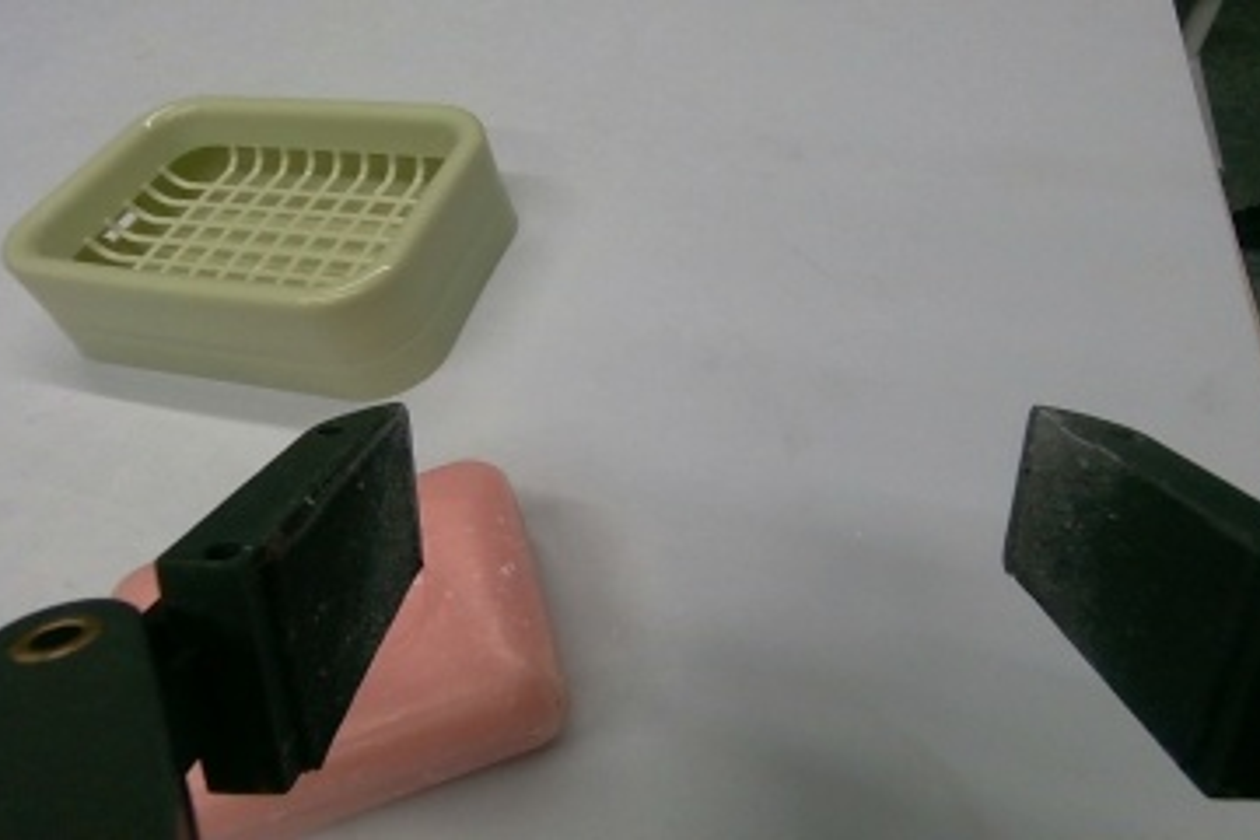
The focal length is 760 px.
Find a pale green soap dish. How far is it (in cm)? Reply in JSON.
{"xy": [267, 246], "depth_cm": 22.2}
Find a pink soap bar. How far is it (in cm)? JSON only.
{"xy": [463, 701], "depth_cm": 12.2}
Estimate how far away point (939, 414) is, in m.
0.176
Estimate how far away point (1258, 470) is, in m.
0.160
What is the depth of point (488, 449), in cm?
18.3
